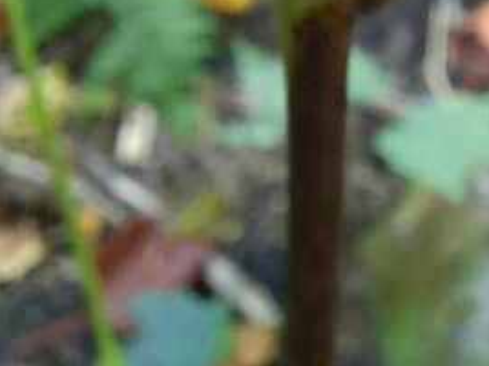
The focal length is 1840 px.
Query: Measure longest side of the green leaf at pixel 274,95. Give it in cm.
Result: 8.5 cm
